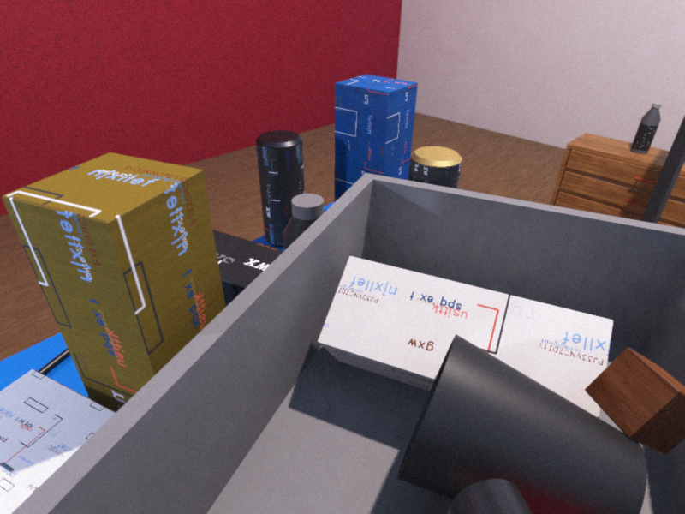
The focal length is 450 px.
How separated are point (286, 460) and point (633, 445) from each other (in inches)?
8.35

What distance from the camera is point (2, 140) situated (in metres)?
2.19

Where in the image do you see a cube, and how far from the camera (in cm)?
[641,401], 23.4 cm

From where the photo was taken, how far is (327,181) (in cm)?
273.0

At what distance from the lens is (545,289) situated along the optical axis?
42.6cm

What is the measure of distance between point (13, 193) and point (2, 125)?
8.228 feet

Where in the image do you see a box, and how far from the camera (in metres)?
(431, 310), 0.325 metres

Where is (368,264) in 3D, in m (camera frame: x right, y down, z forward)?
(0.020, 0.006, 0.351)

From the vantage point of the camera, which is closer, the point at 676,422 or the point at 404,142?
the point at 676,422

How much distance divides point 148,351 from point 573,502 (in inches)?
9.01

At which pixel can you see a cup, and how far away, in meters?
(520, 441), 0.217 meters

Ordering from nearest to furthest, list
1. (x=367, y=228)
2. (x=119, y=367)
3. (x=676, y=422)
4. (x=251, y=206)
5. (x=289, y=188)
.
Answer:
(x=676, y=422) < (x=119, y=367) < (x=367, y=228) < (x=289, y=188) < (x=251, y=206)

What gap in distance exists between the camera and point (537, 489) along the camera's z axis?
0.21 metres

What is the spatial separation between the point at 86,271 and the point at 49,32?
8.371ft

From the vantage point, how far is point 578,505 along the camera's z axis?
0.21 m

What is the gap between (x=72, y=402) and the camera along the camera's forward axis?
0.919ft

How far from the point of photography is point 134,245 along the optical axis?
0.730ft

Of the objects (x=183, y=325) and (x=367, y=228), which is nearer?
(x=183, y=325)

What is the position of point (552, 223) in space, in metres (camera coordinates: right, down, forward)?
(0.184, -0.030, 0.392)

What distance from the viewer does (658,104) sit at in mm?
1680
